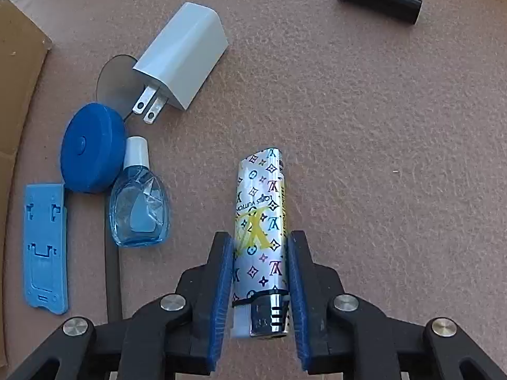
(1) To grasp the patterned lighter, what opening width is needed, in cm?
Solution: approx. 1.8cm
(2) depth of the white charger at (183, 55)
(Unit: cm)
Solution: approx. 14.4cm
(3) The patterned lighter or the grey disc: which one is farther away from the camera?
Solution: the grey disc
